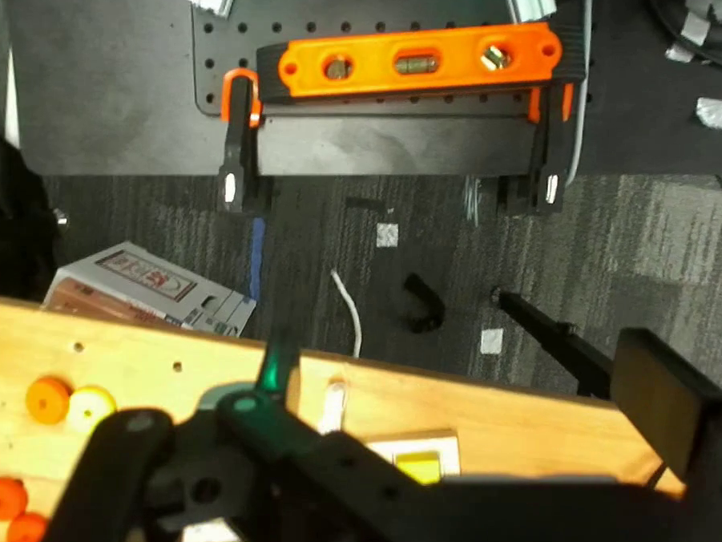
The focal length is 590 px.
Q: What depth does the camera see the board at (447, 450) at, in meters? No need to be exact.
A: 0.46 meters
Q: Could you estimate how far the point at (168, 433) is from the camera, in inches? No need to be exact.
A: 4 inches
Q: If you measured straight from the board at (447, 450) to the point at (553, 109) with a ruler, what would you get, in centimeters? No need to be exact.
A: 27 centimeters
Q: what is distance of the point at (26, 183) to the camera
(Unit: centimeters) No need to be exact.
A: 131 centimeters
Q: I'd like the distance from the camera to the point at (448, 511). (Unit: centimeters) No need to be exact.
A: 8 centimeters
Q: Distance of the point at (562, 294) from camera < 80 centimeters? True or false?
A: False
